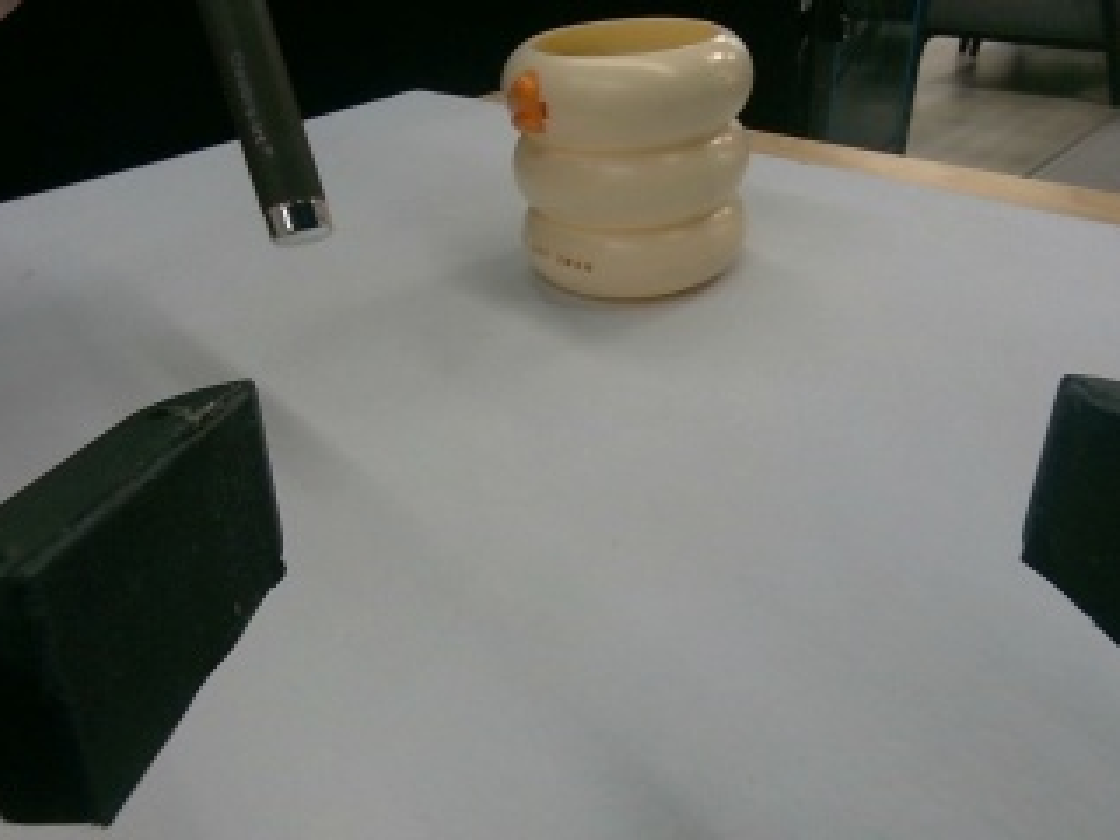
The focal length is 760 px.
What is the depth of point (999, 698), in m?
0.169
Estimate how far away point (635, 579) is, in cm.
20.6
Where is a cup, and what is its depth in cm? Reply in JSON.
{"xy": [628, 89], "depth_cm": 27.6}
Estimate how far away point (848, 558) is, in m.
0.206
